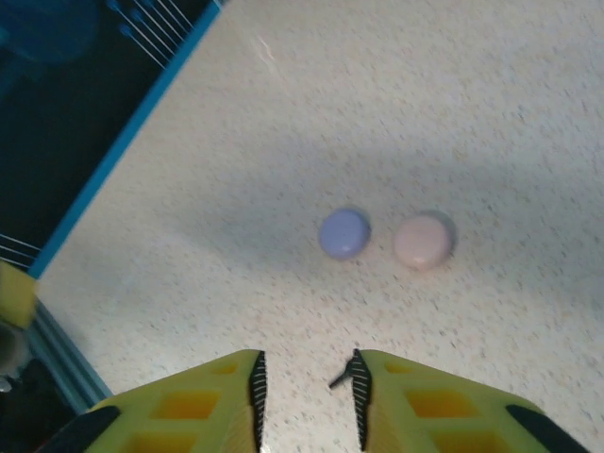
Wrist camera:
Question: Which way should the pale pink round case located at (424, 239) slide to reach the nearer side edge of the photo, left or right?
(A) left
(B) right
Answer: (B)

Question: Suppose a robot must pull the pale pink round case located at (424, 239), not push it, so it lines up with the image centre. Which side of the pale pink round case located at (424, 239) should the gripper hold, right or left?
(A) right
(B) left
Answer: (B)

